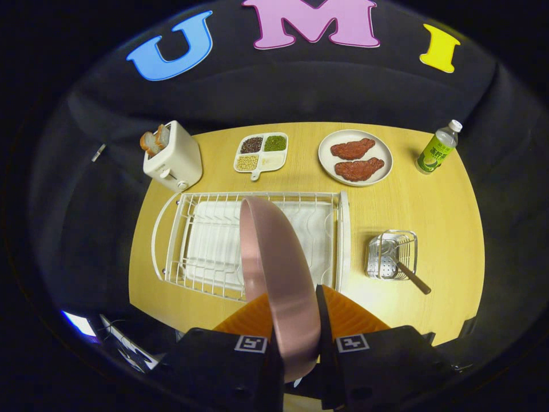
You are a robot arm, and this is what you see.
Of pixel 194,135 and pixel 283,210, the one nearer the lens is pixel 283,210.
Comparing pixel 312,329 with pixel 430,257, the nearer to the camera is pixel 312,329.
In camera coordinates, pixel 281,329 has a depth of seventy-five millimetres.
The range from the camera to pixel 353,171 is four hundred forty-three millimetres.
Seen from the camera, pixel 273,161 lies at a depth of five hundred twenty-nine millimetres.
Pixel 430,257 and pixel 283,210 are three hundred eighty-seven millimetres apart.
